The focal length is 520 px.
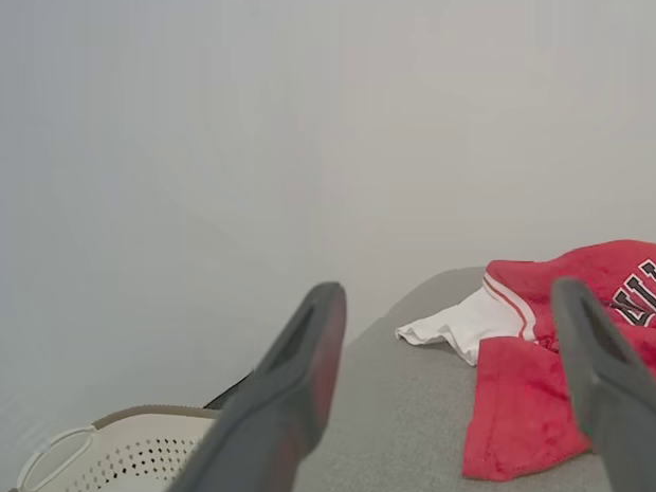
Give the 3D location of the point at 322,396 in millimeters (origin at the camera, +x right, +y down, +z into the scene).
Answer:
(-1, 24, 87)

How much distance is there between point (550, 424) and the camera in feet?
1.068

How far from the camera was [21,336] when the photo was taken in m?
0.789

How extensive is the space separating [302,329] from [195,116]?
0.906 metres

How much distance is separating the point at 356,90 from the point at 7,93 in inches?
17.89

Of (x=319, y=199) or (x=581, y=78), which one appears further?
(x=319, y=199)

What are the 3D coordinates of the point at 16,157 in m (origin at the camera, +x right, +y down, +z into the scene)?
(-0.395, -0.117, 0.763)

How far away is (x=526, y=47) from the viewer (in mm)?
668

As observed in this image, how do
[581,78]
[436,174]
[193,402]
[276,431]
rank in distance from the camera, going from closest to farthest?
1. [276,431]
2. [581,78]
3. [436,174]
4. [193,402]

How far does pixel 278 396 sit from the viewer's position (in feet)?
0.261

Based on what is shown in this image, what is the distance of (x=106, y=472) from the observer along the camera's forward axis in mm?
792

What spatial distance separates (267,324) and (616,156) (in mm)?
750

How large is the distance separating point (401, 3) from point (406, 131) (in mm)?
190

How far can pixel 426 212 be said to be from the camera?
0.841 metres

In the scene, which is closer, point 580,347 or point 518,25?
point 580,347

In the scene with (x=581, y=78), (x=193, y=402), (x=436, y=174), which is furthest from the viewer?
(x=193, y=402)

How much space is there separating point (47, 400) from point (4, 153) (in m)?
0.336

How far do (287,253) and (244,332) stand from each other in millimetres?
182

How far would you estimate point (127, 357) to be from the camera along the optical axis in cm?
91.5

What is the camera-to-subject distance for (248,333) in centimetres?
110.4

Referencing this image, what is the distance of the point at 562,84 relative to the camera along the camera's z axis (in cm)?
65.9

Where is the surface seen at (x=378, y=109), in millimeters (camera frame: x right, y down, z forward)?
(77, -217, 826)
